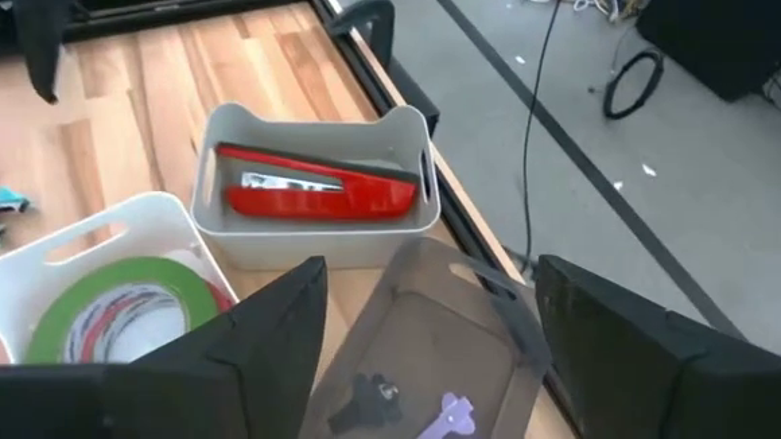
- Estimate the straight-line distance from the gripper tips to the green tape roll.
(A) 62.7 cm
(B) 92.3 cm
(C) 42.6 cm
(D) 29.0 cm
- D
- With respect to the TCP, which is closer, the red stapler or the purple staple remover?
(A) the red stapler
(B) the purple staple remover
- B
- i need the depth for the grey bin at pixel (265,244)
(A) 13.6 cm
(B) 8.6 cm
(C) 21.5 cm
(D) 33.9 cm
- D
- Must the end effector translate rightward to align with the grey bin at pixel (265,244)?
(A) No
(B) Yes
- A
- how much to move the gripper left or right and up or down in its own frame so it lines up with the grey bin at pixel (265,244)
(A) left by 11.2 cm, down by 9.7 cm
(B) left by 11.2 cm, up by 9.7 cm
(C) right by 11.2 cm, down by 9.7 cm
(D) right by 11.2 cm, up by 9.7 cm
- A
